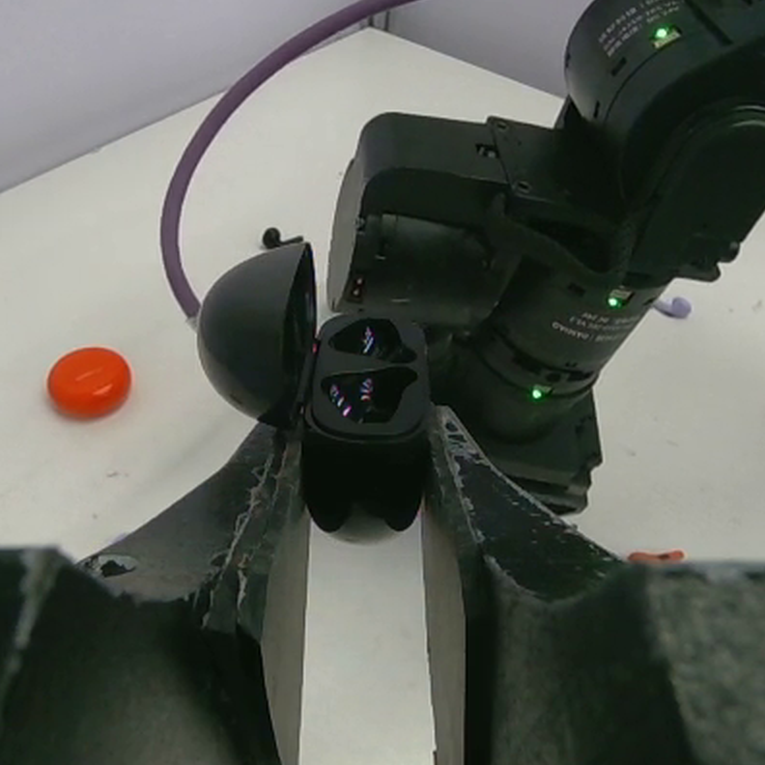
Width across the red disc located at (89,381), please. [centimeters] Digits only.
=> 5
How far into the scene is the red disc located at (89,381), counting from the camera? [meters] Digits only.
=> 0.45
